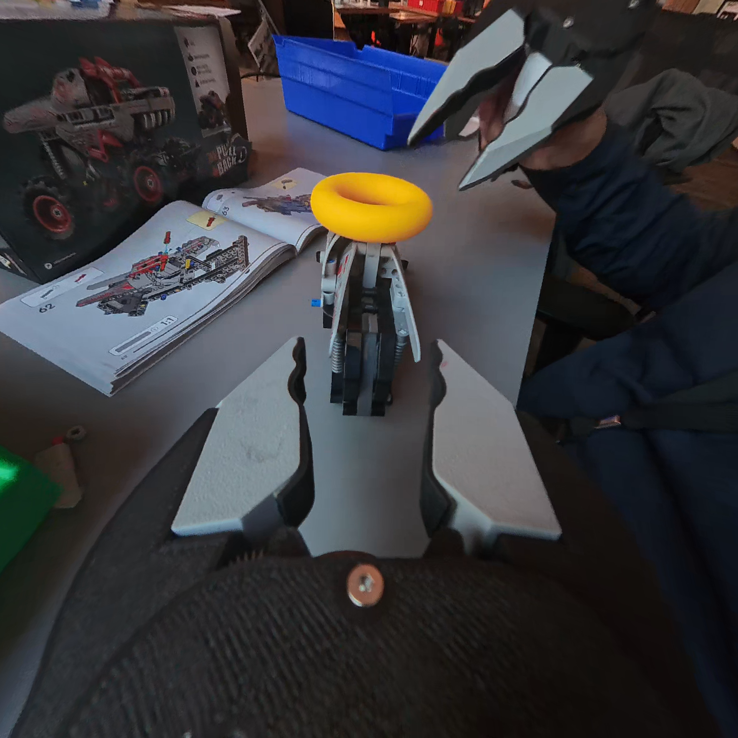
I'm trying to figure out how much farther back the point at 584,283 is than the point at 616,245. Any idea in mm? -> roughly 647mm
how far the point at 384,444 from the point at 584,283
In mm, please. -> roughly 1069mm
How distant is the point at 123,296 from the point at 431,288 in mm? -> roughly 260mm
In this image, which is closer: the point at 550,431 or the point at 384,444? -> the point at 384,444
Is the point at 123,296 less than 430mm from the camera? (yes/no) -> yes
Can you tell how far the point at 19,245 is from the camera in mm? -> roughly 219mm
what depth is the point at 431,288 at
In mm, please. -> roughly 302mm
how far away is the point at 616,245 from the point at 550,431
In mm, please. -> roughly 223mm
